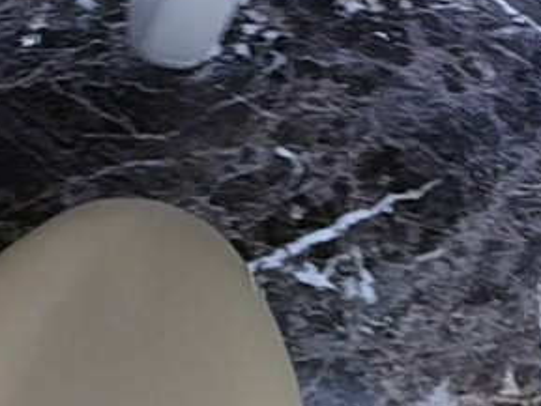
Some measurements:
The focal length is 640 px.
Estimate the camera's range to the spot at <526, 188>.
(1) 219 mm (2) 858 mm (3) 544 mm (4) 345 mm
4
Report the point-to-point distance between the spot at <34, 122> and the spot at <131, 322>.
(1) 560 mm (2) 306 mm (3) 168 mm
3
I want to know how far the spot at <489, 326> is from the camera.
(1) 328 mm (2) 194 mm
1
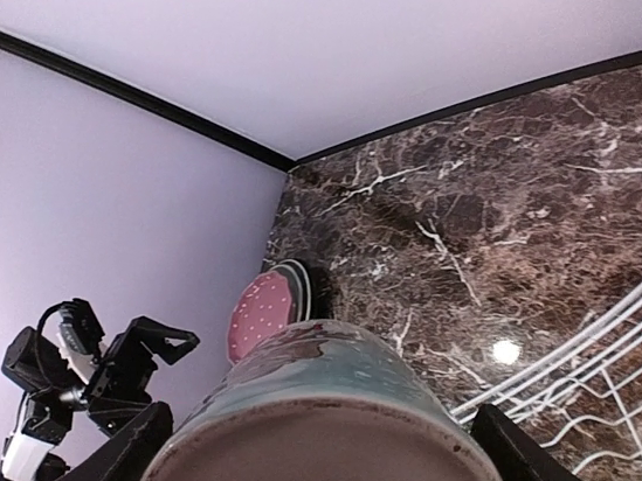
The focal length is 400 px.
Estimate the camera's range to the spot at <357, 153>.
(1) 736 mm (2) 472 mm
1
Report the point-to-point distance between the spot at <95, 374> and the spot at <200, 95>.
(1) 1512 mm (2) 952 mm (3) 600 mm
3
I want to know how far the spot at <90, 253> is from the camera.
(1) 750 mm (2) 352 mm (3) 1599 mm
1
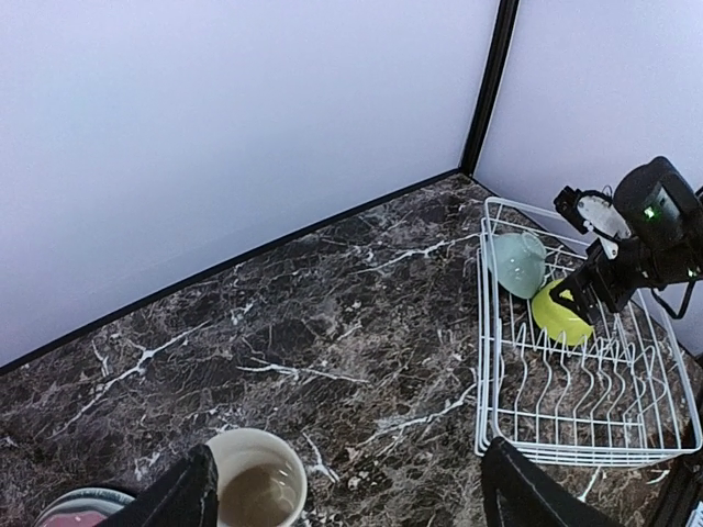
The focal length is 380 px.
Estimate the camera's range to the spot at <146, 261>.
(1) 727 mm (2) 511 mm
2
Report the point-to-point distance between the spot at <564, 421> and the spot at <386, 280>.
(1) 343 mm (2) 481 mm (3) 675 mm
1
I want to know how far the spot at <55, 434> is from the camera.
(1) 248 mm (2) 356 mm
2
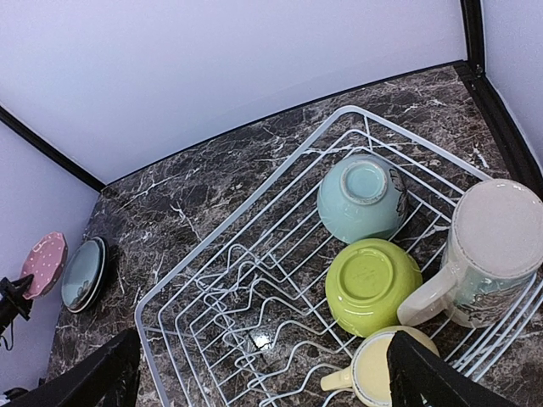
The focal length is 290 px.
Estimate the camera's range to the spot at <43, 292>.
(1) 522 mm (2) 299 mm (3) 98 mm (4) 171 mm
1
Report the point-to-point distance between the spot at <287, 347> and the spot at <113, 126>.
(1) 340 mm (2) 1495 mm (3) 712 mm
3
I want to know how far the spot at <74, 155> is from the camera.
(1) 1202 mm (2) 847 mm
2
